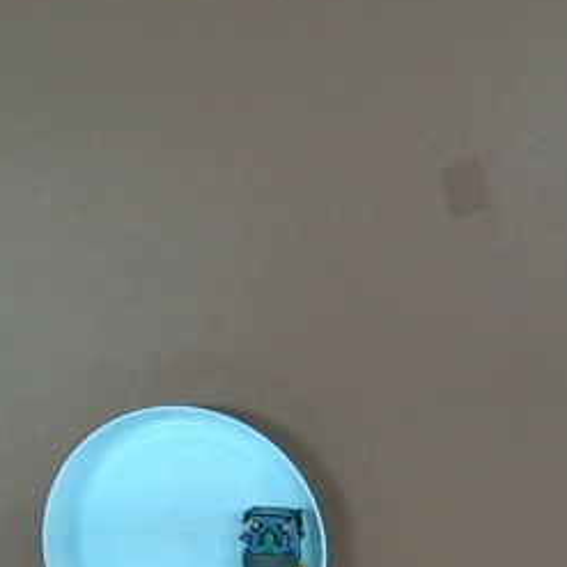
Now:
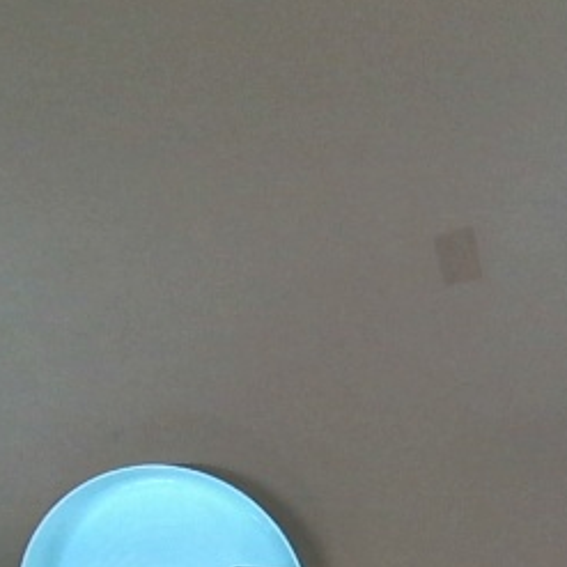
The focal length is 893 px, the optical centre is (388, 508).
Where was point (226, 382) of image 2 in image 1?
[238, 322]
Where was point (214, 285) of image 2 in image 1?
[223, 225]
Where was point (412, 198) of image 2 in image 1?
[417, 130]
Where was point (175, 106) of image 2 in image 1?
[178, 45]
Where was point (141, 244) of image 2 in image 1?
[149, 186]
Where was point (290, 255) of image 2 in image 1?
[297, 193]
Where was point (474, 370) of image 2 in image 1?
[483, 303]
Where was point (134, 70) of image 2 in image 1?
[136, 9]
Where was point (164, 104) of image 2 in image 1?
[167, 43]
